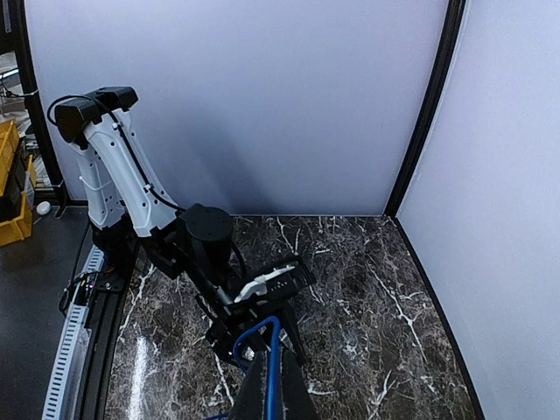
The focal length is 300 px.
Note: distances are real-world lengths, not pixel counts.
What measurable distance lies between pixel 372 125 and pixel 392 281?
15.52 inches

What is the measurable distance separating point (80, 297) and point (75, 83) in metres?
0.500

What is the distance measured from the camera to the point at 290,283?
0.311 m

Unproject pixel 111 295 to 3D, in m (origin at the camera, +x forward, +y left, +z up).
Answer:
(0.570, 0.347, -0.183)

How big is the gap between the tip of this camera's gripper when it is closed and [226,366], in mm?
467

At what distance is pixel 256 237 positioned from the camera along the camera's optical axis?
2.468ft

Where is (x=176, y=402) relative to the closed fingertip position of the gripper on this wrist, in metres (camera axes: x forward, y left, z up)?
(0.331, 0.164, -0.277)

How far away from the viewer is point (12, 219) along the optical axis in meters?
0.588

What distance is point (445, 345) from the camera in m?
0.539

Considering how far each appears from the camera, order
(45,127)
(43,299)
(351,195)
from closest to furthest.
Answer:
(43,299), (45,127), (351,195)

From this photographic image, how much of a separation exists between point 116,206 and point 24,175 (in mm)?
531

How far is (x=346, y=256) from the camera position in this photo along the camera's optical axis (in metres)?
0.726

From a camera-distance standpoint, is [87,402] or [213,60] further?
[213,60]

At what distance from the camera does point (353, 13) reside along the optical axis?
21.17 inches

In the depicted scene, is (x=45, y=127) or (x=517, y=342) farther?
(x=45, y=127)

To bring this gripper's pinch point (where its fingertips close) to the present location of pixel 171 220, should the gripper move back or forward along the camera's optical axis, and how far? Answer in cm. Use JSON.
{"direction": "forward", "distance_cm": 31.1}

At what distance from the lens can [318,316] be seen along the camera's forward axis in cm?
59.1

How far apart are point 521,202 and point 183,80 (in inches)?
28.92

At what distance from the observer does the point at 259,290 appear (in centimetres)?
33.5

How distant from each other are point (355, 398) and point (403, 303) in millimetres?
261

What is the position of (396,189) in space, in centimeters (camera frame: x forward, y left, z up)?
(85.2, -37.8, 6.4)

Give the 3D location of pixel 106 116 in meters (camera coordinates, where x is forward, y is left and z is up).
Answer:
(0.346, 0.221, 0.125)

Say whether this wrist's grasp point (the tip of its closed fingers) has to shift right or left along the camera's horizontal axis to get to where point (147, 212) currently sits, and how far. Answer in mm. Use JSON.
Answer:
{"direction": "left", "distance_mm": 167}

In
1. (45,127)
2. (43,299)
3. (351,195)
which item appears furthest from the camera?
(351,195)

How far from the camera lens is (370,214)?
929mm

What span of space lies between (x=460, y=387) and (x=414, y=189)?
0.543 metres

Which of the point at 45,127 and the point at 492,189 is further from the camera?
the point at 45,127
